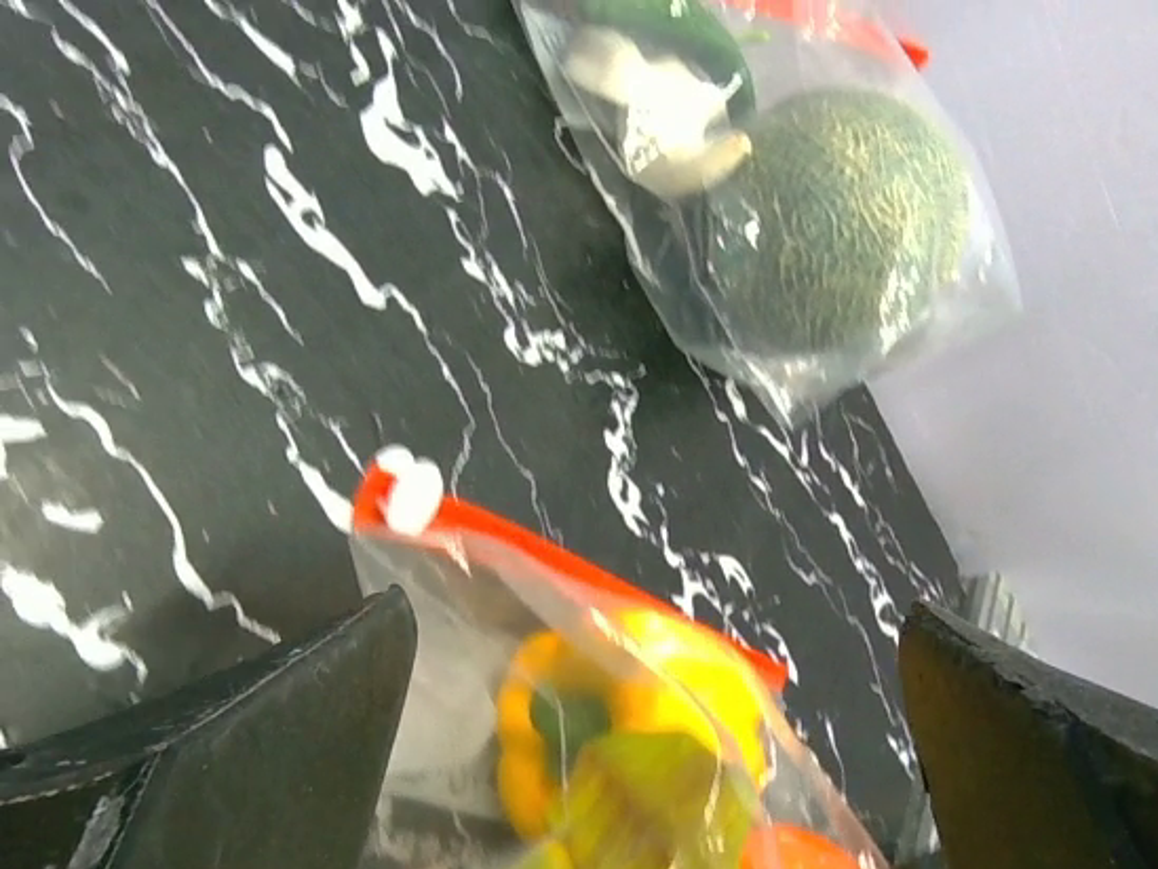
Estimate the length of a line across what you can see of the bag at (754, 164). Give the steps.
Real size ≈ 14.9 cm
Opposite edges: (624, 227), (923, 84)
Size in pixels = √((923 - 624)² + (227 - 84)²) = 331 px
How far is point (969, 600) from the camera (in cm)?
61.1
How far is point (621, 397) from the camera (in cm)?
34.2
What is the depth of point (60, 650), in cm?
17.6
